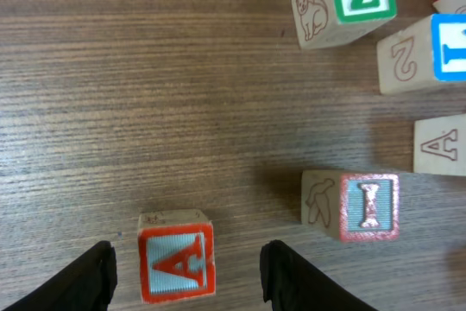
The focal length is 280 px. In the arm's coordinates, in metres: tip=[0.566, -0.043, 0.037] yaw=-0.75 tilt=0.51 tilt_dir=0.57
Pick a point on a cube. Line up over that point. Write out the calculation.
Cube: pixel (350, 199)
Going straight down, the gripper lands at: (185, 243)
Gap right in the picture: about 0.072 m
Gap up in the picture: about 0.017 m
Picture right, in the arm's axes = (cos(yaw), sin(yaw)) = (cos(-0.75), sin(-0.75)) = (0.732, -0.682)
Picture up, in the arm's axes = (-sin(yaw), cos(yaw)) = (0.682, 0.732)
Move = gap right * picture right + gap up * picture up = 0.072 * (0.732, -0.682) + 0.017 * (0.682, 0.732) = (0.064, -0.037) m
New position = tip + move = (0.566, -0.043) + (0.064, -0.037) = (0.630, -0.080) m
Distance to move = sqrt(0.064^2 + (-0.037)^2) = 0.074 m
Lined up to begin with (within 0.02 m)? 0.074 >= 0.02, so no
